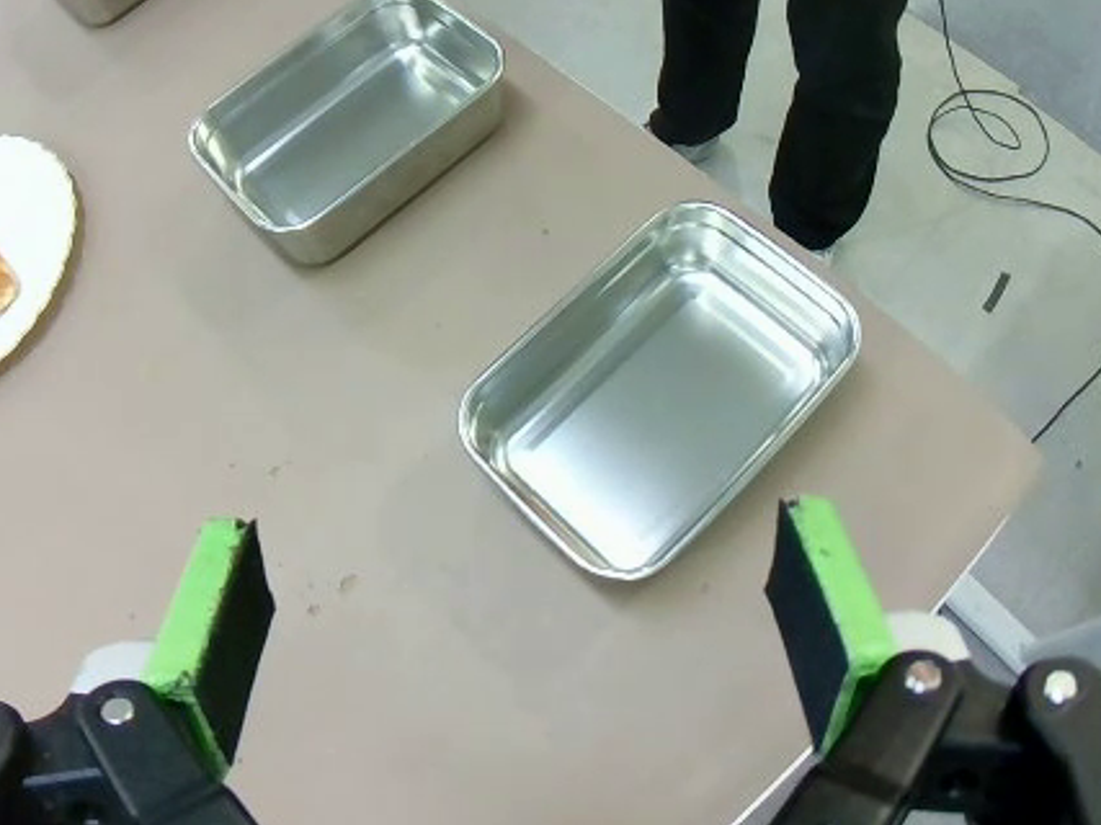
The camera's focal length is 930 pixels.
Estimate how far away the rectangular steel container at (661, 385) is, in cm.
46.6
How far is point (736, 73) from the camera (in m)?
1.418
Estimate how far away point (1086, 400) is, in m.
1.218
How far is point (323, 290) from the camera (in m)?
0.549
